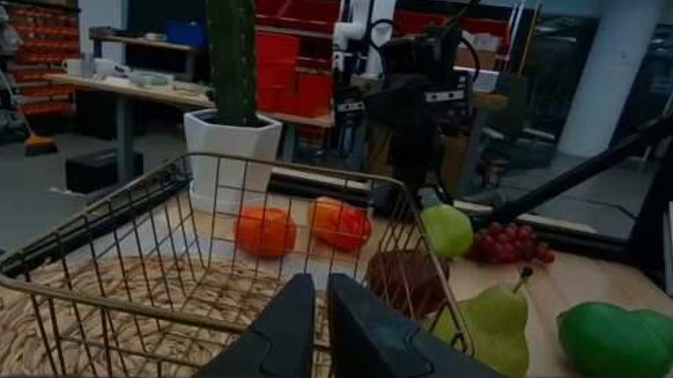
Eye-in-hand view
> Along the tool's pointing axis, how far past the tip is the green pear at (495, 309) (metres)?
0.20m
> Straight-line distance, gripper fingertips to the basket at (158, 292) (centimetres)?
35cm
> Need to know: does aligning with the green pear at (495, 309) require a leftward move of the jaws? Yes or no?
no
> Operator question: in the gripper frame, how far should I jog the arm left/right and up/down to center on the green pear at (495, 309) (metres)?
right 0.15m / down 0.13m
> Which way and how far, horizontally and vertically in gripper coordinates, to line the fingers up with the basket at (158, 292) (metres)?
left 0.14m / down 0.15m
